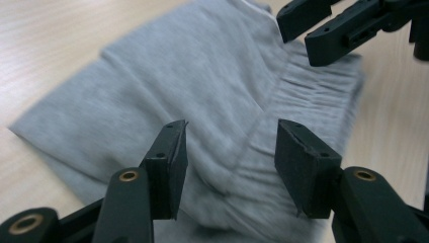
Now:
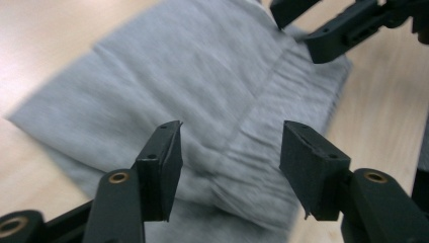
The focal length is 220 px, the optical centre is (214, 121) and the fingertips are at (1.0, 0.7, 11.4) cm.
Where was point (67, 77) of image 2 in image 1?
[73, 81]
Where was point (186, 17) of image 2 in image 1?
[195, 25]
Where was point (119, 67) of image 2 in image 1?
[127, 74]
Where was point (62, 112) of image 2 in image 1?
[69, 119]
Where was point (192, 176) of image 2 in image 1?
[205, 197]
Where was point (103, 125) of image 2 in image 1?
[110, 134]
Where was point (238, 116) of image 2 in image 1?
[247, 131]
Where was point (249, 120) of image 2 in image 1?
[258, 134]
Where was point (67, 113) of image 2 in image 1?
[73, 121]
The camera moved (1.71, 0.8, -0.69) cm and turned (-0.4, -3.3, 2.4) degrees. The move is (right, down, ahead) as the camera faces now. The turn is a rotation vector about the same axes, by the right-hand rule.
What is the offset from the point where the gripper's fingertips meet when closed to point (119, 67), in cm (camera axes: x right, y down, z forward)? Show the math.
In image 1: (127, 74)
Lens distortion: small
Corrected for the turn = (127, 74) rotated by (0.4, 3.3, -2.4) degrees = (139, 77)
Shift in x = 139 - 119 = 20 px
Pixels from centre = 139 - 214 = -75 px
Depth = (focal length * move right - pixels from centre * move ahead) / shift = (220 * 1.71 - (-75) * (-0.69)) / 20 = (376.2 - 51.75) / 20 = 324.45 / 20 = 16.2 cm
Right of the camera = (x - centre x) * depth / focal length = (119 - 214) * 16.2 / 220 = -7.0 cm
Down from the camera = (y - centre y) * depth / focal length = (67 - 121) * 16.2 / 220 = -4.0 cm
From the fingertips = (right, down, depth) - fingertips = (-7.0, -4.0, 16.2) - (1.0, 0.7, 11.4) = (-8.0, -4.7, 4.8) cm
Between the fingers? no
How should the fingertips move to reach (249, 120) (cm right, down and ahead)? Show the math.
In image 1: (258, 134)
Lens distortion: small
Corrected for the turn = (258, 134) rotated by (0.4, 3.3, -2.4) degrees = (272, 130)
Shift in x = 272 - 249 = 23 px
Pixels from centre = 272 - 214 = 58 px
Depth = (focal length * move right - pixels from centre * move ahead) / shift = (220 * 1.71 - 58 * (-0.69)) / 23 = (376.2 - (-40.02)) / 23 = 416.22 / 23 = 18.1 cm
Right of the camera = (x - centre x) * depth / focal length = (249 - 214) * 18.1 / 220 = 2.9 cm
Down from the camera = (y - centre y) * depth / focal length = (120 - 121) * 18.1 / 220 = -0.1 cm
From the fingertips = (right, down, depth) - fingertips = (2.9, -0.1, 18.1) - (1.0, 0.7, 11.4) = (1.9, -0.8, 6.7) cm
Between the fingers? no
